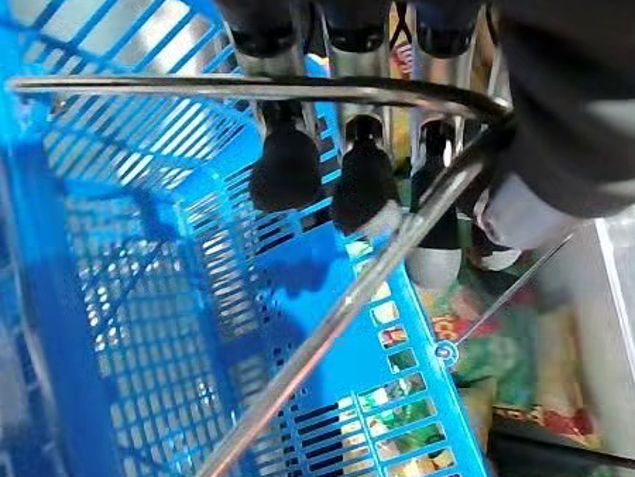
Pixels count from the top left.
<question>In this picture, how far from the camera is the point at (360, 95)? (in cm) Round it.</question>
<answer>11</answer>
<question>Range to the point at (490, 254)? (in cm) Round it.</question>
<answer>13</answer>
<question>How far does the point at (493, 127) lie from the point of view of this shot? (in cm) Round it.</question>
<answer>9</answer>
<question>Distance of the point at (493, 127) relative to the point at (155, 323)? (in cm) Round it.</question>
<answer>34</answer>
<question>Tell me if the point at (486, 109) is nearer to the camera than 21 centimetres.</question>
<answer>Yes</answer>
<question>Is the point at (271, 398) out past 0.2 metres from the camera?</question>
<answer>No</answer>
